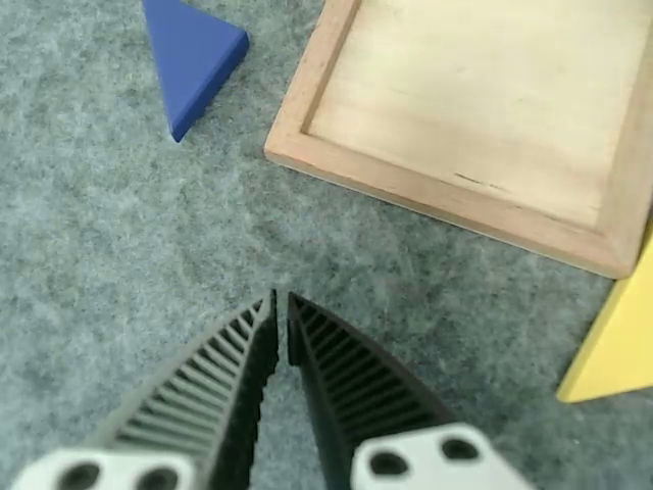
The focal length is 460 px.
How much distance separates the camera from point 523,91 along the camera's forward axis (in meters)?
0.172

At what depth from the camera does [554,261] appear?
16.1cm

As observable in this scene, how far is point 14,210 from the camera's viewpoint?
19.0cm

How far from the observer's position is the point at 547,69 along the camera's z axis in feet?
0.566

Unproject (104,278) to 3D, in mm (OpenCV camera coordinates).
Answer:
(-84, 12, 181)

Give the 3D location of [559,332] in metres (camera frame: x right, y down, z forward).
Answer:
(0.082, 0.029, 0.157)

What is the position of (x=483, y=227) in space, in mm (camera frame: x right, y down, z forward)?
(57, -7, 161)

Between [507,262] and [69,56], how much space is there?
197mm

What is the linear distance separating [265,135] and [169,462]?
5.32 inches

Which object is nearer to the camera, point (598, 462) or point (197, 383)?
point (197, 383)

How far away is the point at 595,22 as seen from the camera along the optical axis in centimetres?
17.4

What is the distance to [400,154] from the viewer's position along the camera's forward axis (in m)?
0.171

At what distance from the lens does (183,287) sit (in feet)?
0.583

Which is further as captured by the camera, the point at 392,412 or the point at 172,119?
the point at 172,119

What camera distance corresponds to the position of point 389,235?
17.0 cm

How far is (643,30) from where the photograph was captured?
172mm

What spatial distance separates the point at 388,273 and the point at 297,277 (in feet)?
0.111

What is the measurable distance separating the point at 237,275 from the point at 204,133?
2.28 inches

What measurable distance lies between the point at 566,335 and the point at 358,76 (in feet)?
0.394

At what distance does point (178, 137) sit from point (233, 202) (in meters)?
0.036
